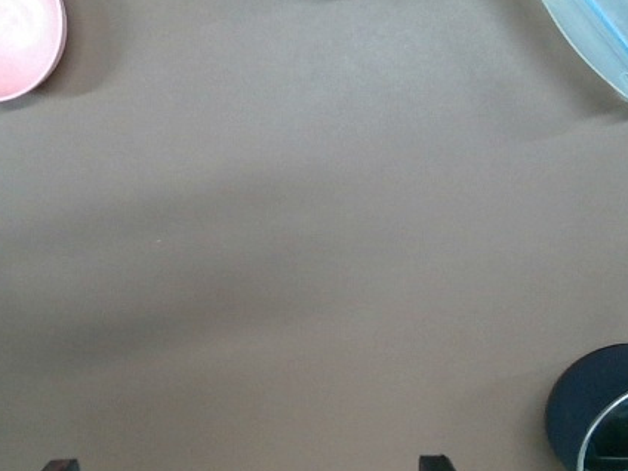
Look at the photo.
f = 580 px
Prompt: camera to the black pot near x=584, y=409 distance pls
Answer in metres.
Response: 0.532

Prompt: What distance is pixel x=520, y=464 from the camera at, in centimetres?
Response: 61.3

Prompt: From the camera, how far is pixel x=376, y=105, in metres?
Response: 0.527

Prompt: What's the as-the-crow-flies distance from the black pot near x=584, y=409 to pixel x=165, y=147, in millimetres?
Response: 458

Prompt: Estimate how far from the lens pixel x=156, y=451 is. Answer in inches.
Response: 23.6

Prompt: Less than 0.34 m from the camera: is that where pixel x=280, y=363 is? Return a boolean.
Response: False

